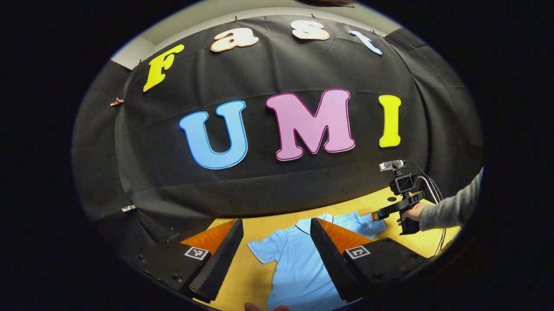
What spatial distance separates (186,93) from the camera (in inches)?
18.29

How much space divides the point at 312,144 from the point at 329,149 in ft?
0.26

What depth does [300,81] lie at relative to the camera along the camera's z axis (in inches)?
18.47

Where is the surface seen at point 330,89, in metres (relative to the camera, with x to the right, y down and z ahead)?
(0.229, -0.321, 0.474)

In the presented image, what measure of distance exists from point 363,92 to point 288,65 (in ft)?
1.16

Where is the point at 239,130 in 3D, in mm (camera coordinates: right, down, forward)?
(-143, -124, 529)

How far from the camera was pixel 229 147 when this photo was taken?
545 mm

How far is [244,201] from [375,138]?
72.7cm

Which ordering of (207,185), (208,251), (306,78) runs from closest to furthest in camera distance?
(208,251)
(306,78)
(207,185)

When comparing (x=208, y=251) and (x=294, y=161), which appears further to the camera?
(x=294, y=161)

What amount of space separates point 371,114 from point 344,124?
16.0 centimetres

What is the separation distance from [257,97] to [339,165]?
476 mm

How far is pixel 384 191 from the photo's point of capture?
59.1 cm

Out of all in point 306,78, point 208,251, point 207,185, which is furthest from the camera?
point 207,185

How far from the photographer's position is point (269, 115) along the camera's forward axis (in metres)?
0.52

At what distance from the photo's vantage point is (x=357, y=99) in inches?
18.83

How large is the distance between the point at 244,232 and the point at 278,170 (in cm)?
36.5

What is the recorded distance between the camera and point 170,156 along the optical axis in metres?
0.54

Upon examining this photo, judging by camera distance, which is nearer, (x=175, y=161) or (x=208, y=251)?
(x=208, y=251)

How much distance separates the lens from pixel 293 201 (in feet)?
2.11

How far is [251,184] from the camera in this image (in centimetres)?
60.9

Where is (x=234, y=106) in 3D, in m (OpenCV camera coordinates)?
(-0.163, -0.231, 0.498)

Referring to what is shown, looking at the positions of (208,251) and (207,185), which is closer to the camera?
(208,251)
